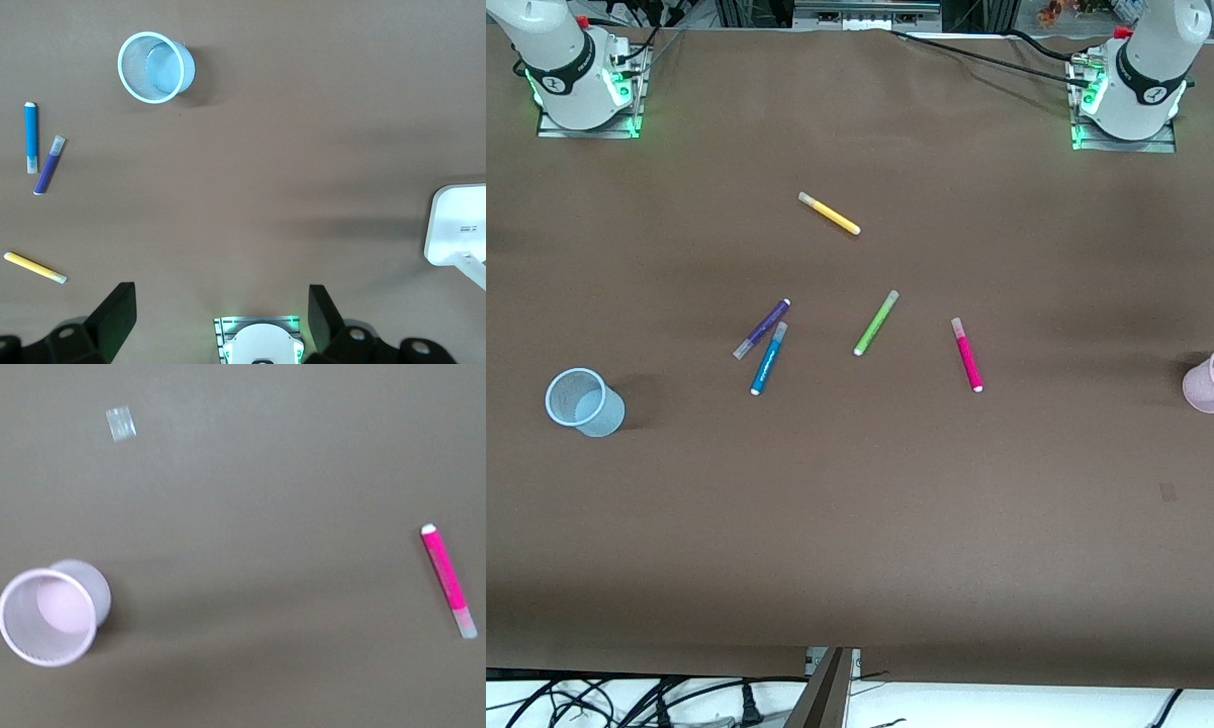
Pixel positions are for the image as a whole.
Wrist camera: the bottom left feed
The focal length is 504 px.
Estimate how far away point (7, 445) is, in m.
0.521
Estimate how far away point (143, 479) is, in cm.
52.3
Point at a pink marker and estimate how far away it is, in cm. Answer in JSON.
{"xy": [447, 579], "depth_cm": 52.7}
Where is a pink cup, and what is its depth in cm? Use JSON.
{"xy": [52, 616], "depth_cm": 54.2}
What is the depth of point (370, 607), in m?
0.540
